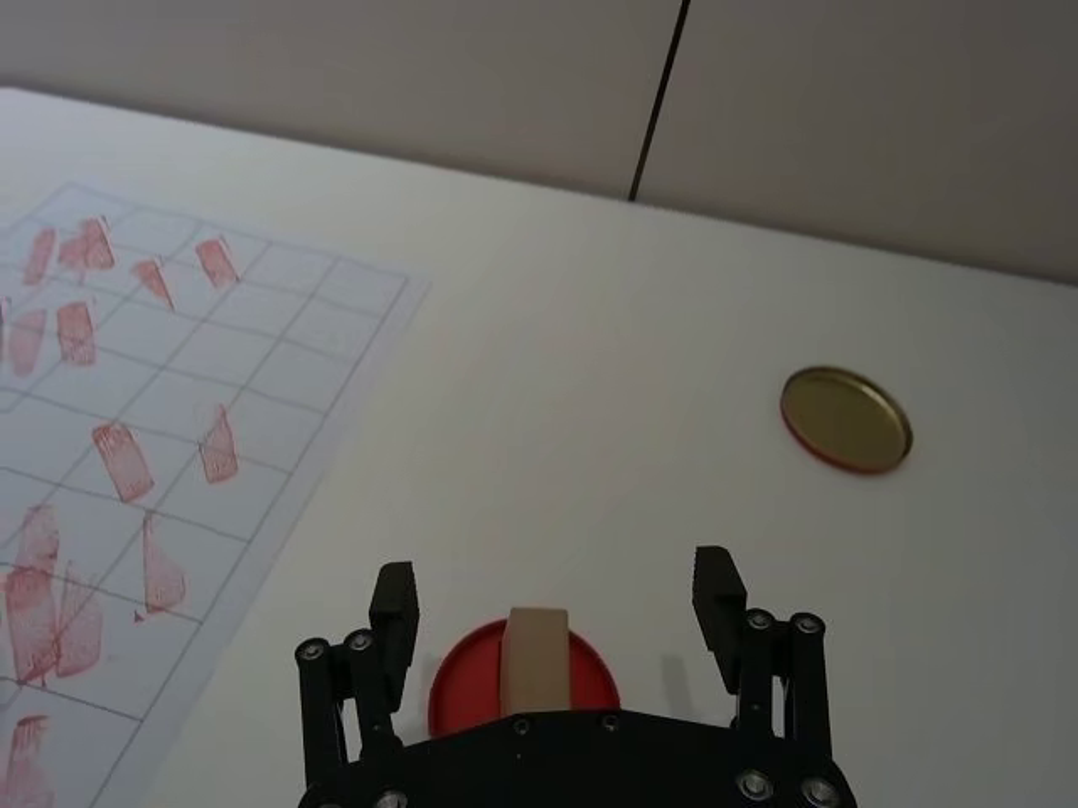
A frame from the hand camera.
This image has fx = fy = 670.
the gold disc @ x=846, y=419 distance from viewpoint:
32.5 cm.
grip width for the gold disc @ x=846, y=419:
6.5 cm.
